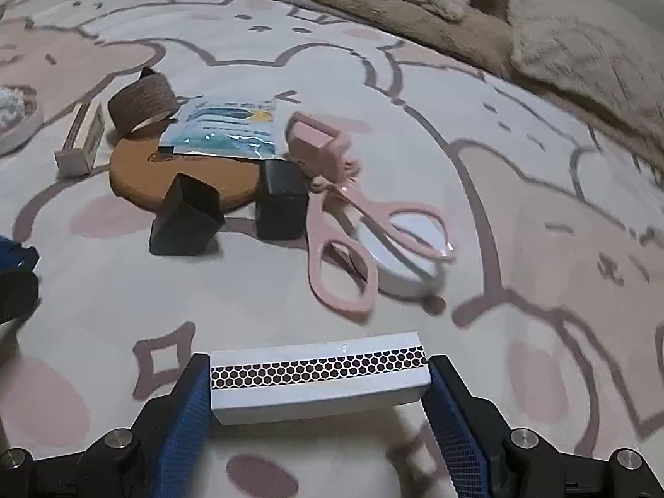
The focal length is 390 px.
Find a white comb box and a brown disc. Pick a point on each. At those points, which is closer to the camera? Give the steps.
White comb box: at (302, 381), depth ≈ 10.5 cm
Brown disc: at (140, 174), depth ≈ 18.5 cm
Compare the depths: 10.5 < 18.5
Closer to the camera: white comb box
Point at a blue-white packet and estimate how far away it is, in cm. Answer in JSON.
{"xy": [214, 125], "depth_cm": 21.5}
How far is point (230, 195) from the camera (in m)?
0.190
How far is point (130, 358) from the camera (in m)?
0.126
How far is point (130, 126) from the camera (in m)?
0.201
